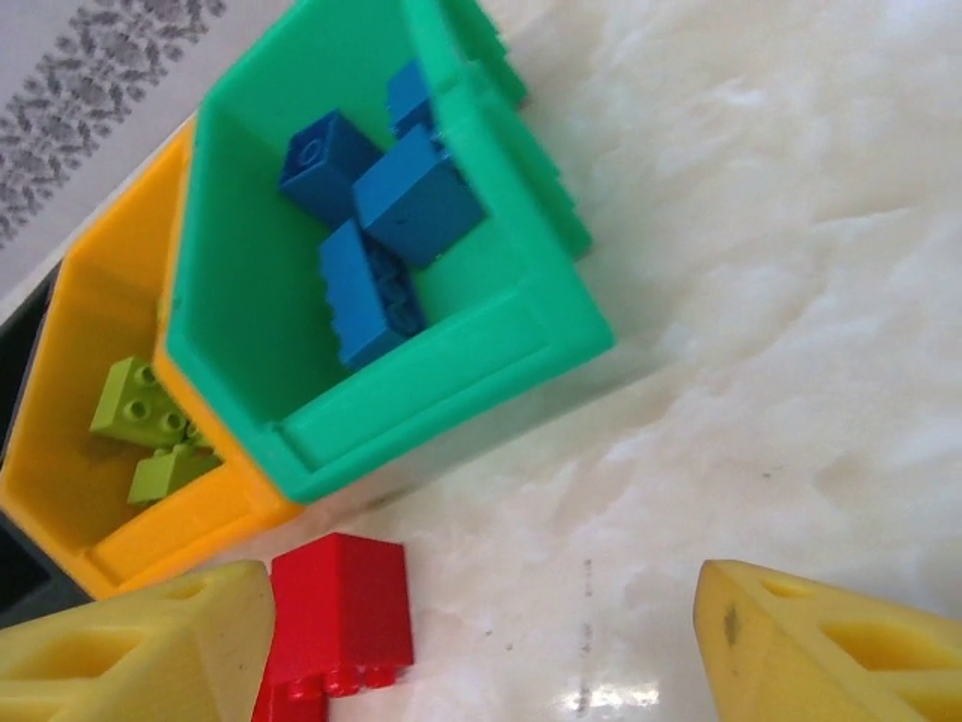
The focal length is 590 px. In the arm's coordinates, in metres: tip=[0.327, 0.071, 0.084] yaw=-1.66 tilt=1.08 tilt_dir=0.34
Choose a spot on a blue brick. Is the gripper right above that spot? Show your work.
Blue brick: pixel (328, 154)
Spot straight below the gripper: (665, 620)
Gap right in the picture ≈ -0.096 m
Gap up in the picture ≈ 0.179 m
Picture right, in the arm's axes = (cos(yaw), sin(yaw)) = (cos(-1.66), sin(-1.66)) = (-0.089, -0.996)
Picture up, in the arm's axes = (-sin(yaw), cos(yaw)) = (0.996, -0.089)
Move = gap right × picture right + gap up × picture up = -0.096 × (-0.089, -0.996) + 0.179 × (0.996, -0.089) = (0.187, 0.080) m
Target = tip + move = (0.327, 0.071) + (0.187, 0.080) = (0.514, 0.151) m
Distance to move = √(0.187² + 0.080²) = 0.203 m
Lined up (within 0.02 m)? 0.203 ≥ 0.02, so no
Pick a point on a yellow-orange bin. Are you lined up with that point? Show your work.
Yellow-orange bin: pixel (65, 480)
Spot straight below the gripper: (665, 620)
Gap right in the picture ≈ -0.228 m
Gap up in the picture ≈ 0.061 m
Picture right, in the arm's axes = (cos(yaw), sin(yaw)) = (cos(-1.66), sin(-1.66)) = (-0.089, -0.996)
Picture up, in the arm's axes = (-sin(yaw), cos(yaw)) = (0.996, -0.089)
Move = gap right × picture right + gap up × picture up = -0.228 × (-0.089, -0.996) + 0.061 × (0.996, -0.089) = (0.081, 0.222) m
Target = tip + move = (0.327, 0.071) + (0.081, 0.222) = (0.408, 0.293) m
Distance to move = √(0.081² + 0.222²) = 0.236 m
Lined up (within 0.02 m)? 0.236 ≥ 0.02, so no
